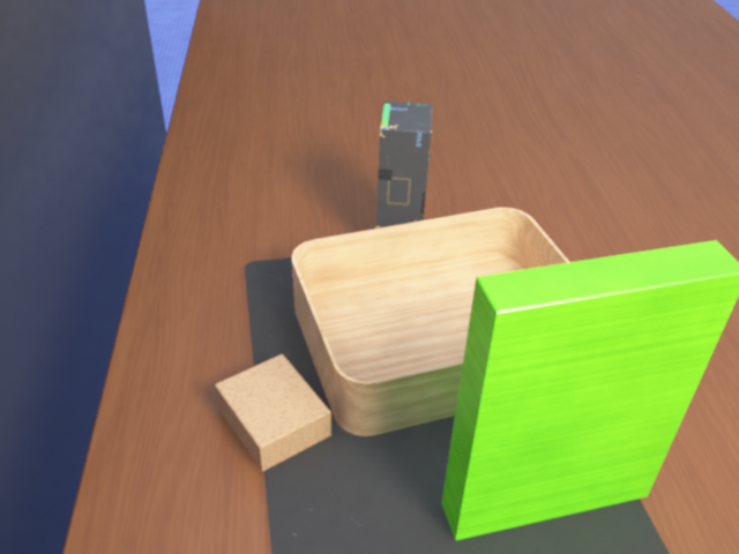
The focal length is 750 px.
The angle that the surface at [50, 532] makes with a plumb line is 0°.
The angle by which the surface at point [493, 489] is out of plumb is 0°.
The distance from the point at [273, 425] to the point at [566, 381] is 236 millimeters.
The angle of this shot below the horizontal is 40°.
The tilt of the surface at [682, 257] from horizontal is 0°.
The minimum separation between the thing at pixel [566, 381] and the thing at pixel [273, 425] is 106 millimeters.
